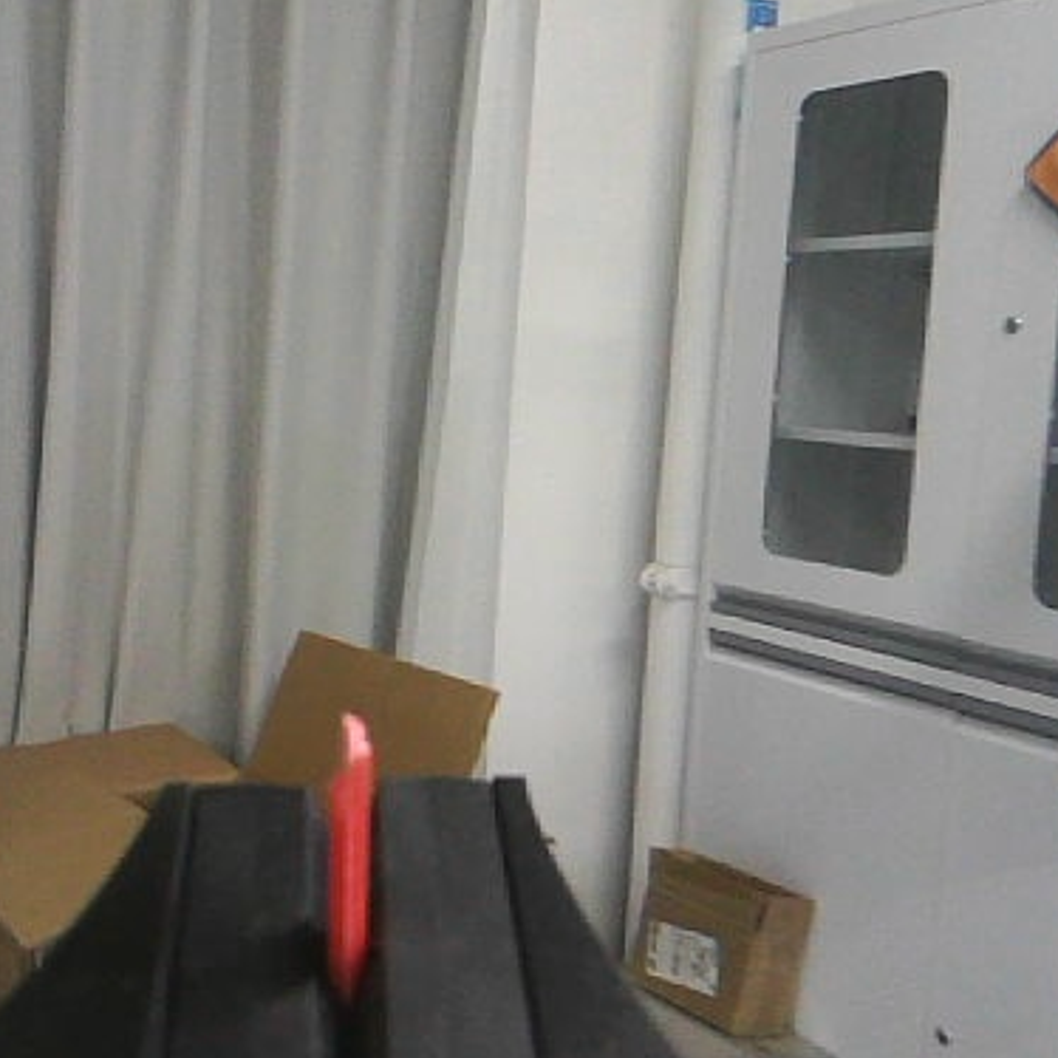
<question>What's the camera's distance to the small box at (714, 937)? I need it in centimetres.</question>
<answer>188.4cm.</answer>
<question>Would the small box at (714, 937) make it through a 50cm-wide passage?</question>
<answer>Yes.</answer>
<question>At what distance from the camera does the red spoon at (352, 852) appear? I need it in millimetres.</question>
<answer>92mm.</answer>
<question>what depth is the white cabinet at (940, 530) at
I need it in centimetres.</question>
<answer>170.6cm.</answer>
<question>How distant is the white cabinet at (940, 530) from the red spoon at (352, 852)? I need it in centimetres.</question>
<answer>177.1cm.</answer>
